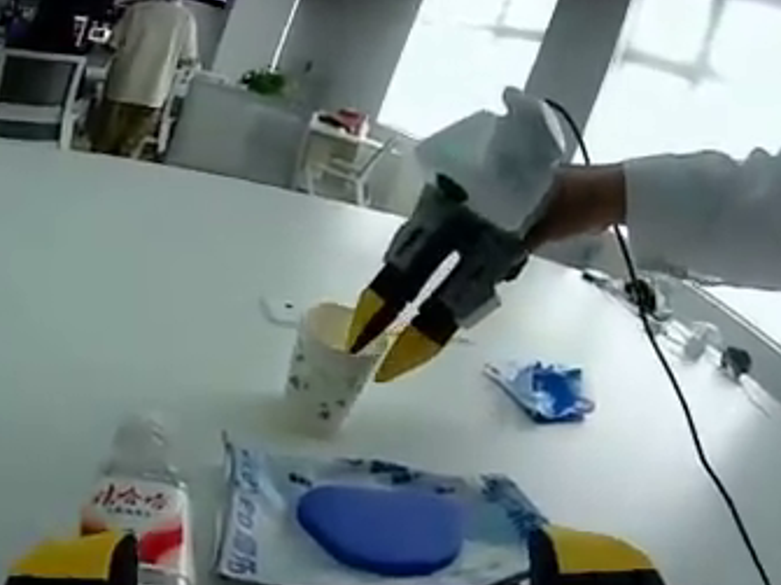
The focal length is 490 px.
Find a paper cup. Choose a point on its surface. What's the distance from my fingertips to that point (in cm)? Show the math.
Where the fingertips would meet: at (323, 510), depth ≈ 12.4 cm
Paper cup: at (327, 378), depth ≈ 34.0 cm
Forward = object depth − fingertip depth = 34.0 − 12.4 = 21.6 cm
Right of the fingertips ≈ -0.2 cm
Down from the fingertips ≈ -1.1 cm
Distance = √(forward² + right² + down²) = √(21.6² + (-0.2)² + (-1.1)²) = 21.6 cm
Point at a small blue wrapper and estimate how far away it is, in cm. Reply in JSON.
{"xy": [549, 390], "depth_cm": 55.9}
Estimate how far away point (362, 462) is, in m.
0.35
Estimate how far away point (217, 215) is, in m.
0.76
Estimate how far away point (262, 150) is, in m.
1.58
